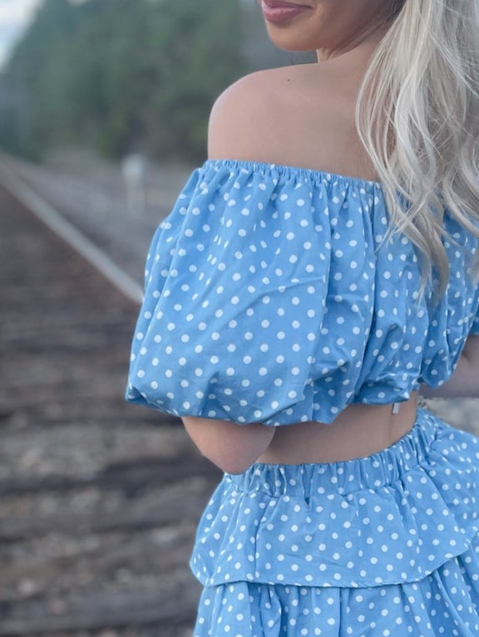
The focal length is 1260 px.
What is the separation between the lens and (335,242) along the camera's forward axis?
132cm

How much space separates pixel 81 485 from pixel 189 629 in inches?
50.3

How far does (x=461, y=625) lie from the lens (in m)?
1.43

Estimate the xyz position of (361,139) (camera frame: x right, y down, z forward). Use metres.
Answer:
(0.13, -0.18, 1.34)

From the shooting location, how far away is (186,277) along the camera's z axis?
1.31m

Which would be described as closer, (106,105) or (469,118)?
(469,118)

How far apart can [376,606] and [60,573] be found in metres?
2.87

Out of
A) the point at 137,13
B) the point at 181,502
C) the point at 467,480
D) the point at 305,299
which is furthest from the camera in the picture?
the point at 137,13

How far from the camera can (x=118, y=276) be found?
9614mm

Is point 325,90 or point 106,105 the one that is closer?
point 325,90

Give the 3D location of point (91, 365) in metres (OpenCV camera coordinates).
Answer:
(-0.82, 0.26, 6.97)

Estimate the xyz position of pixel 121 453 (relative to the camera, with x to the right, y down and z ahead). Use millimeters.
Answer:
(-503, 575, 5334)

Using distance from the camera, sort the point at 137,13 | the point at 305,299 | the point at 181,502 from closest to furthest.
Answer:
1. the point at 305,299
2. the point at 181,502
3. the point at 137,13

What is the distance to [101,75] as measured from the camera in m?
45.8

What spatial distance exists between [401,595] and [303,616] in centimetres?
12

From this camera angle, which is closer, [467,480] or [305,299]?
[305,299]

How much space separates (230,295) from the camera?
1.27 meters

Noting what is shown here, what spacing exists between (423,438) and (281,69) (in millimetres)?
484

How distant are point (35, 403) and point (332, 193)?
4959 millimetres

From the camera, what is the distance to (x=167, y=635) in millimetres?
3667

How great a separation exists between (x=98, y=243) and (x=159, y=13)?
23.7 meters

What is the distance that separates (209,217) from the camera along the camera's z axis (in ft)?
4.35

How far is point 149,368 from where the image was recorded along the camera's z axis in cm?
129
